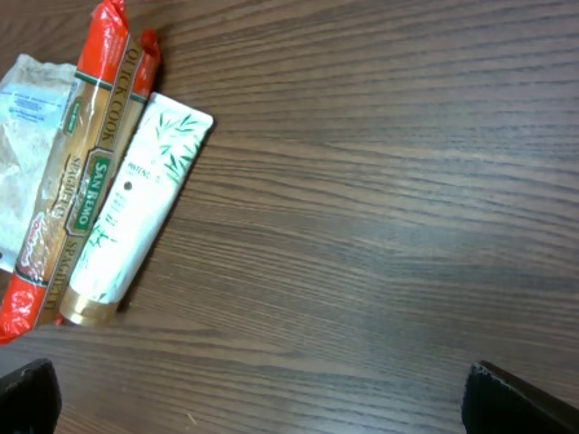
Operator: what length is the package at (175,127)
(A) 21 centimetres
(B) 41 centimetres
Robot: (A) 21 centimetres
Operator: Can I get the width of the package at (175,127)?
(A) 5 centimetres
(B) 11 centimetres
Robot: (A) 5 centimetres
